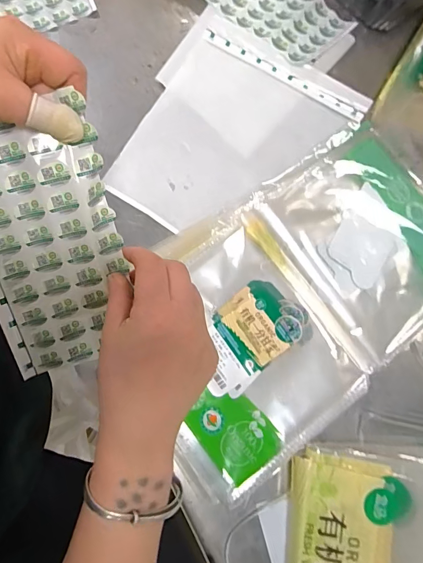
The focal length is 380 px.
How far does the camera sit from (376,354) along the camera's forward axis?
42.6cm

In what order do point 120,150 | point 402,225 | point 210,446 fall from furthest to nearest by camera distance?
point 402,225
point 120,150
point 210,446

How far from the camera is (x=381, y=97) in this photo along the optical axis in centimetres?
47.9

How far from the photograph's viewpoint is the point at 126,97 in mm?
422

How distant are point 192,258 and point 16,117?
22.2cm

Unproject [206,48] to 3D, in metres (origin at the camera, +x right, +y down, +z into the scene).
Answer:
(-0.016, -0.278, 0.441)

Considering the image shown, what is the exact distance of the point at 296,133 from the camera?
1.505 ft

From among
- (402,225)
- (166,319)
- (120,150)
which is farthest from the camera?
(402,225)

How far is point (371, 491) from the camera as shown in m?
0.39

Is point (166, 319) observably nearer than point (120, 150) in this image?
Yes

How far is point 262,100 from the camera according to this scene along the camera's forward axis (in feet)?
1.48

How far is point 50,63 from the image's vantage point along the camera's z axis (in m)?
0.21

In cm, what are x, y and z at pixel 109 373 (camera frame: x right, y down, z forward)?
(-6.8, 5.6, 22.8)

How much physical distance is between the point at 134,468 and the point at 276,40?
1.544 feet

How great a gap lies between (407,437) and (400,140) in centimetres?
32.0

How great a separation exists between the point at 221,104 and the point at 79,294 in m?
0.29

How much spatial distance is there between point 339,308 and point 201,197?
183 millimetres

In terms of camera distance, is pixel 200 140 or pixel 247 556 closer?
pixel 247 556

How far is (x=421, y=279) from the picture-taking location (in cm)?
44.9

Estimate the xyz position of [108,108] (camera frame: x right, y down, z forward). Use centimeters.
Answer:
(-12.8, -20.4, 41.3)

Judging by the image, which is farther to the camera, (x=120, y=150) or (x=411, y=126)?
(x=411, y=126)

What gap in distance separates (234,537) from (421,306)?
11.56 inches

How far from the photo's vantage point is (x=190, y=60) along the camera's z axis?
0.43 metres
